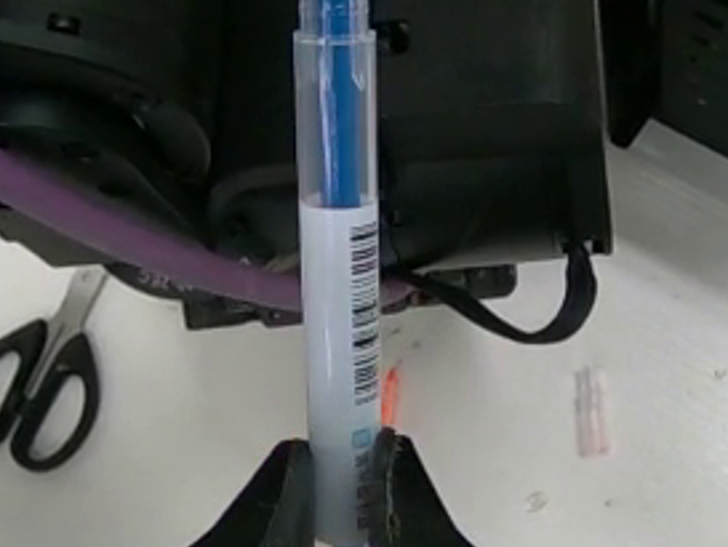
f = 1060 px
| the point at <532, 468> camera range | 15.5 inches |
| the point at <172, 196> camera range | 7.2 inches |
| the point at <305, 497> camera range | 4.7 inches |
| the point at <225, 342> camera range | 17.5 inches |
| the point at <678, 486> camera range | 14.9 inches |
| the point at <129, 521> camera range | 16.7 inches |
